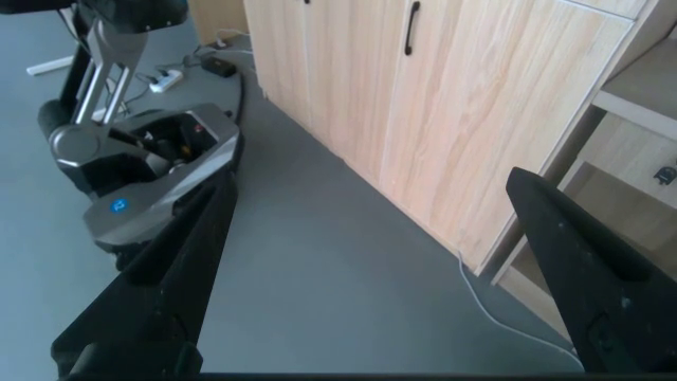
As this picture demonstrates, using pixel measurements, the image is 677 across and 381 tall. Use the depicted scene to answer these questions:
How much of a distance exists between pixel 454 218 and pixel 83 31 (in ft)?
3.308

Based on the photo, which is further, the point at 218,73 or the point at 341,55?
the point at 218,73

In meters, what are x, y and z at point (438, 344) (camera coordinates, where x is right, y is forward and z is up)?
(0.262, 0.945, -0.393)

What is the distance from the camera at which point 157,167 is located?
1049 mm

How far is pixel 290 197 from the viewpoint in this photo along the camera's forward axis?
122.5cm

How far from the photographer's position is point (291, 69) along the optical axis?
1.232 m

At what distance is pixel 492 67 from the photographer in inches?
27.41

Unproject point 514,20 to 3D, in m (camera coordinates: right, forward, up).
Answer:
(0.311, 0.626, 0.320)

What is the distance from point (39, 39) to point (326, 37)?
1.751m

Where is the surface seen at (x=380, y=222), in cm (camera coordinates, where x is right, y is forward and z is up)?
(13.1, 117.2, -8.1)

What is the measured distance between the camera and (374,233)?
45.07 inches

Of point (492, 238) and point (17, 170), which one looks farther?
point (17, 170)

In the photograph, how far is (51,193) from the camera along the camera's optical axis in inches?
47.01

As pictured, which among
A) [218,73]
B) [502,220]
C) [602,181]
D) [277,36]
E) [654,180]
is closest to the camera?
[654,180]

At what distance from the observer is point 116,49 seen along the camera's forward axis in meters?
0.781

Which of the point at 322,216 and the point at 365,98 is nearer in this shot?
the point at 365,98

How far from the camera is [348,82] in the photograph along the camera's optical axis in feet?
3.407

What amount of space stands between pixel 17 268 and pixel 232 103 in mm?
921

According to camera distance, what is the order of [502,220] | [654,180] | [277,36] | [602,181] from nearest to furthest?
[654,180] < [502,220] < [602,181] < [277,36]

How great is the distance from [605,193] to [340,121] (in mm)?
809

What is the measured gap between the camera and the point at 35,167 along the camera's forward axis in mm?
1269

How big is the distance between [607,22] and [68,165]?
3.944 feet

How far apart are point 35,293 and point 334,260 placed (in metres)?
0.849
